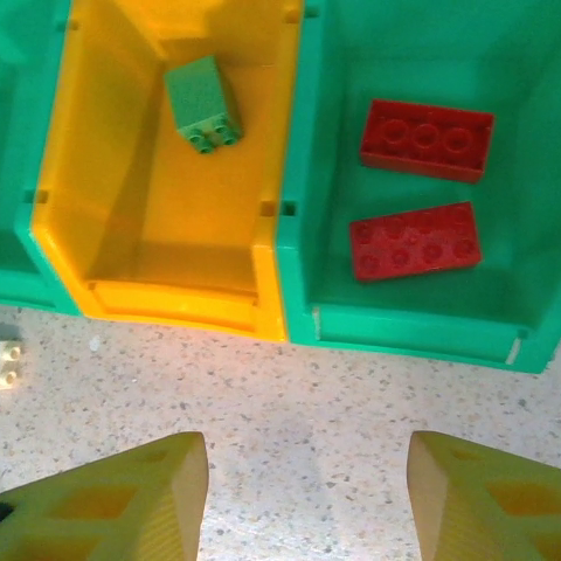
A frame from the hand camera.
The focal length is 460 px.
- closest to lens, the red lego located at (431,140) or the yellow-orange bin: The red lego
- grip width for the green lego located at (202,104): 4 cm
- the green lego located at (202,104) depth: 26 cm
